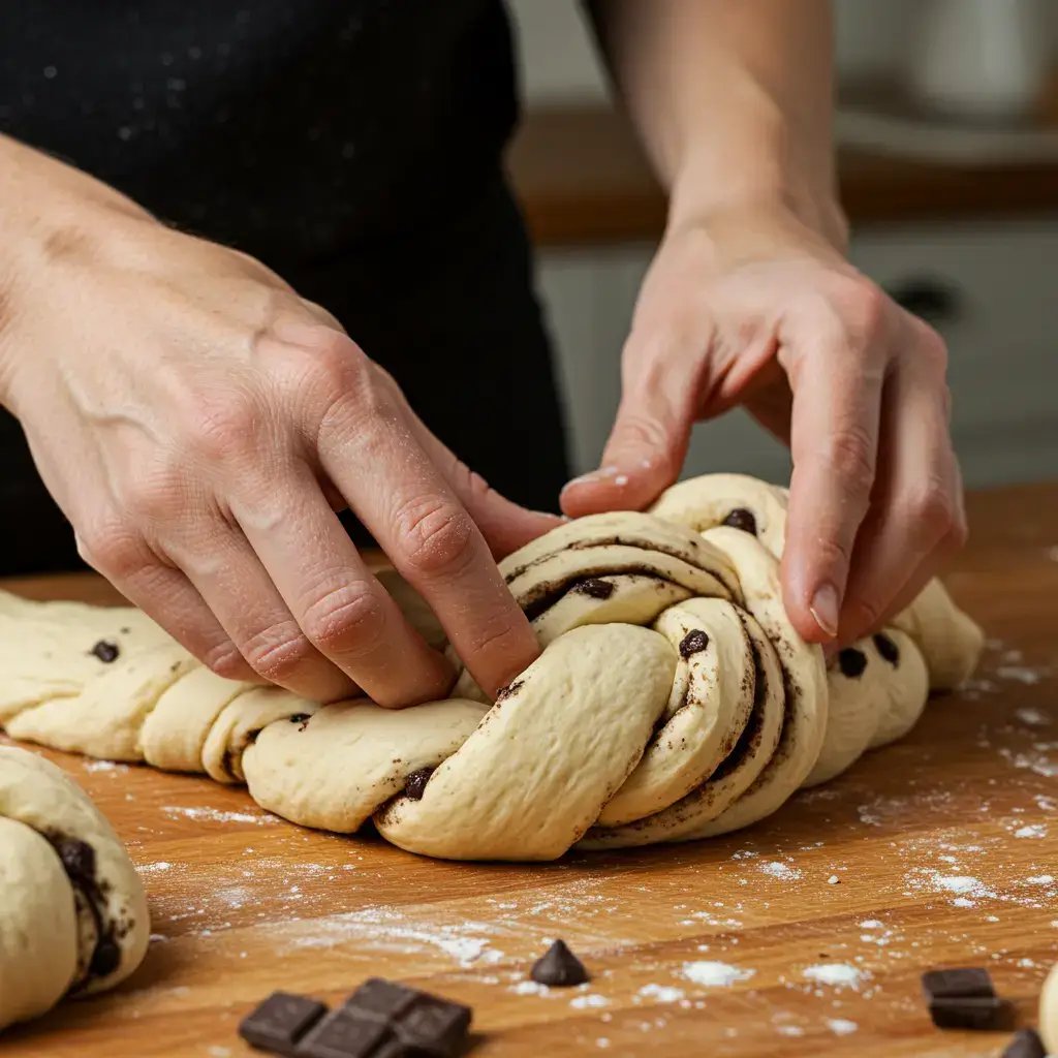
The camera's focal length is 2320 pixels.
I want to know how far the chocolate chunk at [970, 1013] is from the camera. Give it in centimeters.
The camera is 57.6 centimeters from the chocolate chunk at [970, 1013].
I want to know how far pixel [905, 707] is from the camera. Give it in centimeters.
The camera is 74.9 centimeters from pixel [905, 707].
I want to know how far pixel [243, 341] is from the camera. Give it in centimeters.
The camera is 65.2 centimeters from pixel [243, 341].
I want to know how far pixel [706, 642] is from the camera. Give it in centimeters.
The camera is 67.2 centimeters from pixel [706, 642].
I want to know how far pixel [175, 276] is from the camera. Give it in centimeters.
The camera is 66.8 centimeters from pixel [175, 276].
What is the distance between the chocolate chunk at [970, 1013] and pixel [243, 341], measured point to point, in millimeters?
About 268 millimeters, straight-line.
